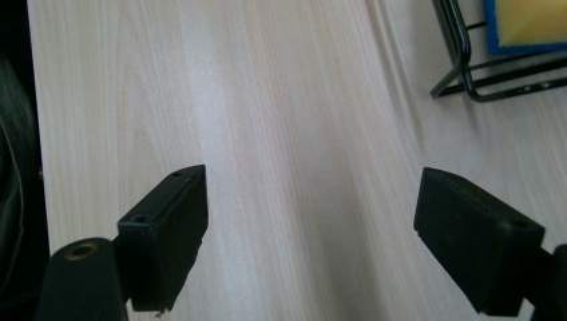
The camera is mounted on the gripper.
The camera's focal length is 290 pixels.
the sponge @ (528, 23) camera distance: 4 in.
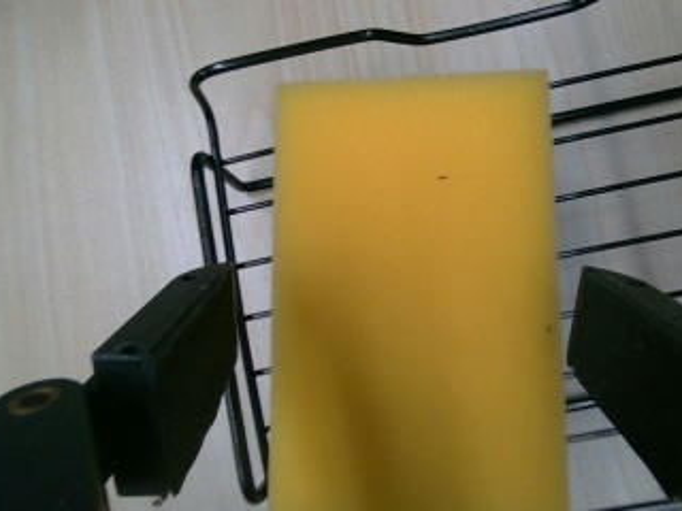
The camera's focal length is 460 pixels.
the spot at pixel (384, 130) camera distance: 4 in.
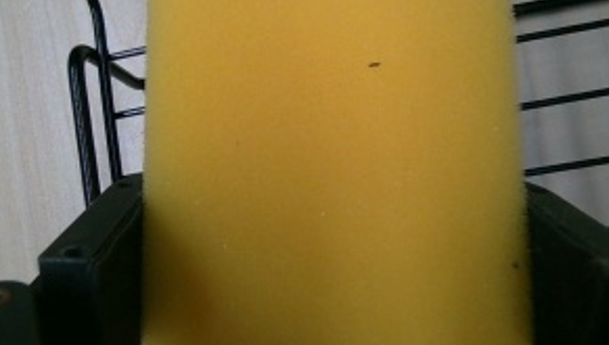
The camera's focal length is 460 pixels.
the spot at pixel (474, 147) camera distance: 3 in.
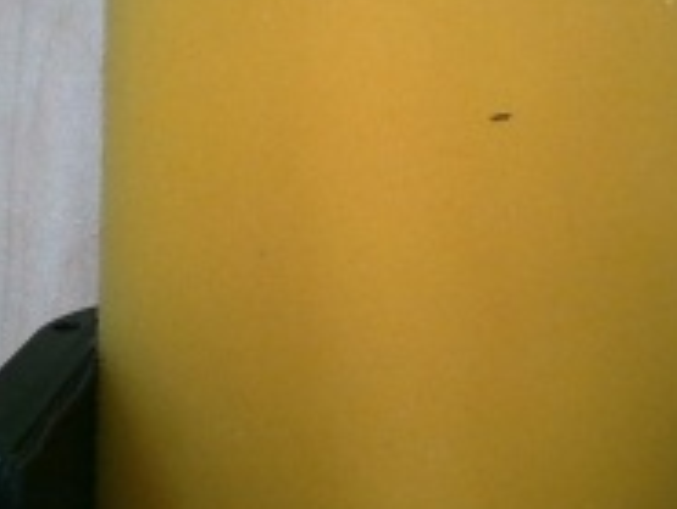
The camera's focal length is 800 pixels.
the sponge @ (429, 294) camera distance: 3 in.
